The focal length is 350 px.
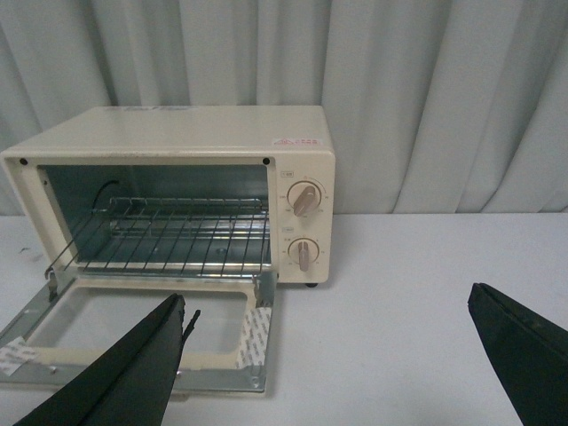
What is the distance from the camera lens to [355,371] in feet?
1.228

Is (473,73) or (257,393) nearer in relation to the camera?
(257,393)

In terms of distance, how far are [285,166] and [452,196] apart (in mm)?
345

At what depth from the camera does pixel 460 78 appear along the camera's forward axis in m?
0.453

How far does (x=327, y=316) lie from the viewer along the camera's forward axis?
0.440 m

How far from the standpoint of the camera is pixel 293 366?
0.379m

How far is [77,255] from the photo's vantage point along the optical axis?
1.402 feet

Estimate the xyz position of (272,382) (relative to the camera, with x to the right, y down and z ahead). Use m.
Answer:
(-0.012, 0.170, 0.362)

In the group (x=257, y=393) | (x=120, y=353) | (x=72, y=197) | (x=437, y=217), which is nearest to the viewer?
(x=120, y=353)

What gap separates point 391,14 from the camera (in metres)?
0.426

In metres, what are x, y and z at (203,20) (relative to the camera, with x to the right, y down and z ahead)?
(-0.098, -0.238, 0.424)

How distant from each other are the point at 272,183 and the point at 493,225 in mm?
466

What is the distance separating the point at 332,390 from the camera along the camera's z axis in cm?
35.6

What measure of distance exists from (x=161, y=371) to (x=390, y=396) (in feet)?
1.083

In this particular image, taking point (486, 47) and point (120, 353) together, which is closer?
point (120, 353)

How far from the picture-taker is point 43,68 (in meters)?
0.459

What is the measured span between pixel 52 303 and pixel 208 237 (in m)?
0.195

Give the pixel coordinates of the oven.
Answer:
(178, 143)
